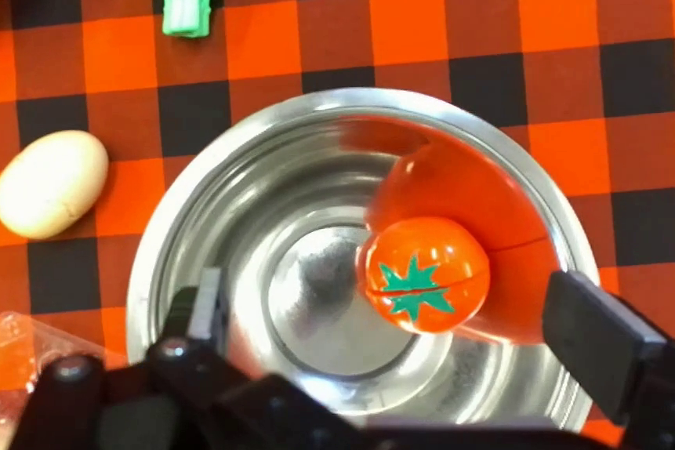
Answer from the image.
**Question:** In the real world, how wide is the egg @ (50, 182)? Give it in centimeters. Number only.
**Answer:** 4.2

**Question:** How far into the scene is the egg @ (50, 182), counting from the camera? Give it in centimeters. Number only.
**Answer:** 28.4

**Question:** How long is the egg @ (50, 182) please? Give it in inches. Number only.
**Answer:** 2.5

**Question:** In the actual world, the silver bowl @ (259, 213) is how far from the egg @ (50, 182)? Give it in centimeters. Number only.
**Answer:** 10.4

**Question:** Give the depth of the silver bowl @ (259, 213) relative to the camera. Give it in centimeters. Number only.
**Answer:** 28.8

